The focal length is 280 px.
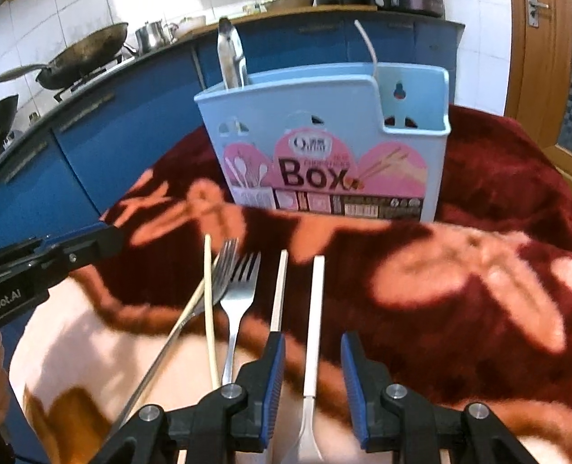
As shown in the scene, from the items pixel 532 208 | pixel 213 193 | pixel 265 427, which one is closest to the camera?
pixel 265 427

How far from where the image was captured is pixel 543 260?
136 mm

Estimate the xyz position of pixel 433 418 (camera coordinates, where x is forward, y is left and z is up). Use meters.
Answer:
(0.056, -0.040, -0.051)

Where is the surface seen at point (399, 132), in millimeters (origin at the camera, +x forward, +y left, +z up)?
(158, -70, 65)

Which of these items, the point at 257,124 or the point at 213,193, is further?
the point at 213,193

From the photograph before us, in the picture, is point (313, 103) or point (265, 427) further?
point (313, 103)

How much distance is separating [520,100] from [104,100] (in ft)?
5.09

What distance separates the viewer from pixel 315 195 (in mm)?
217

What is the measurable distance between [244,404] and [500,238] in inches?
7.89

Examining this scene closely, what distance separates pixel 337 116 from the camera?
6.49 inches

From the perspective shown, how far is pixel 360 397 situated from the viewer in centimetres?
7.2

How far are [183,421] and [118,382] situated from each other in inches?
5.13

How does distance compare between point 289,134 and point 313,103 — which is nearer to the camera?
point 313,103

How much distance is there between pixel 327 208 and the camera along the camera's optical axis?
0.22 m

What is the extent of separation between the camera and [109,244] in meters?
0.15

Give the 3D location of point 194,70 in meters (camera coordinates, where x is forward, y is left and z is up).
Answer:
(0.570, 0.229, 0.402)

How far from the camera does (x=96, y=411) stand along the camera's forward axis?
13.0cm

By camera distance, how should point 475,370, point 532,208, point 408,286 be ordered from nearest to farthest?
point 475,370 < point 408,286 < point 532,208

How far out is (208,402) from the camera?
6.6 centimetres

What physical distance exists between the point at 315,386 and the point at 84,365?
0.610ft

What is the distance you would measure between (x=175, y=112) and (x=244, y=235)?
0.55 metres

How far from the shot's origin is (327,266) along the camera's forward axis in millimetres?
180

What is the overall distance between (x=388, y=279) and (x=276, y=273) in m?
0.07
